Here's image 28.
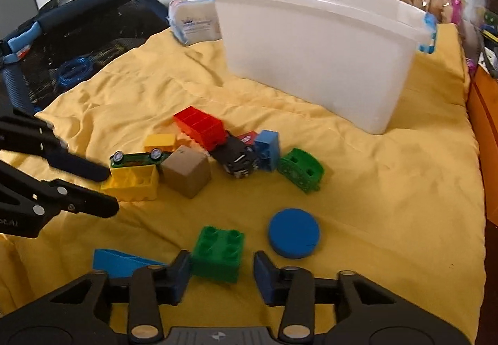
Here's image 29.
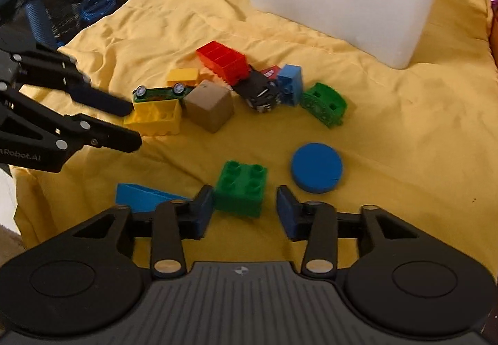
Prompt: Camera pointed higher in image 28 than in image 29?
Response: yes

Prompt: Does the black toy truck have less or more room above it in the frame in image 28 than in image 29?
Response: more

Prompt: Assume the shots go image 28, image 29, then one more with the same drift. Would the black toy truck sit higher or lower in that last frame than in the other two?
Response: higher

